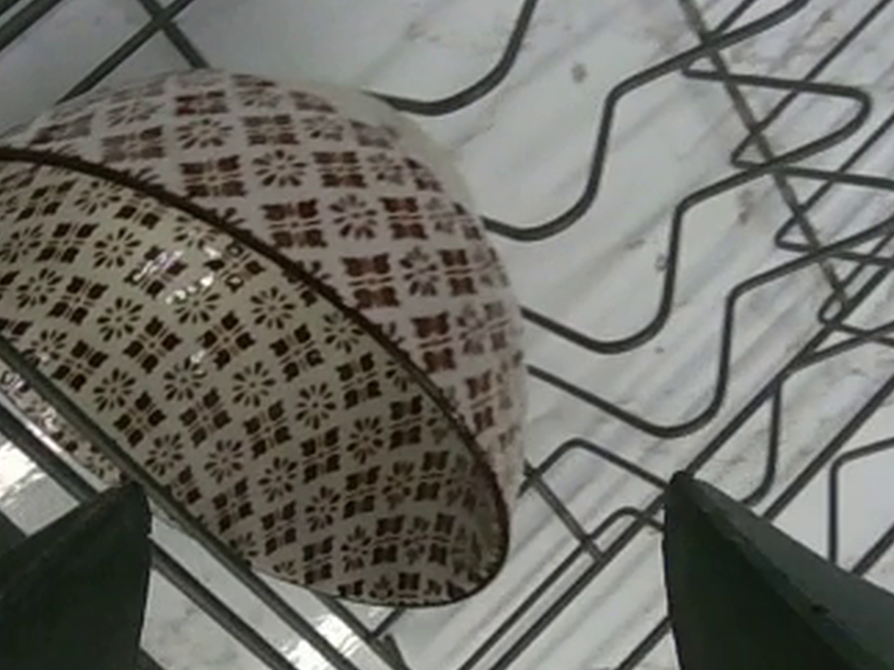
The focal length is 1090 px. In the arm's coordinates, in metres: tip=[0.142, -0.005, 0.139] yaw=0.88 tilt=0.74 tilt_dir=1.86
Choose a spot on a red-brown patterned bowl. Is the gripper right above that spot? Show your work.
Red-brown patterned bowl: at (278, 319)
Going straight down, the gripper lands at: (194, 348)
Error right in the picture ≈ 0.018 m
Error up in the picture ≈ 0.005 m
Picture right, in the arm's axes = (cos(yaw), sin(yaw)) = (cos(0.88), sin(0.88)) = (0.637, 0.771)
Picture up, in the arm's axes = (-sin(yaw), cos(yaw)) = (-0.771, 0.637)
Move = error right · picture right + error up · picture up = 0.018 · (0.637, 0.771) + 0.005 · (-0.771, 0.637) = (0.008, 0.017) m
Target = tip + move = (0.142, -0.005) + (0.008, 0.017) = (0.150, 0.012) m
Length of the move = √(0.008² + 0.017²) = 0.019 m
Lined up (within 0.02 m)? 0.019 < 0.02, so yes
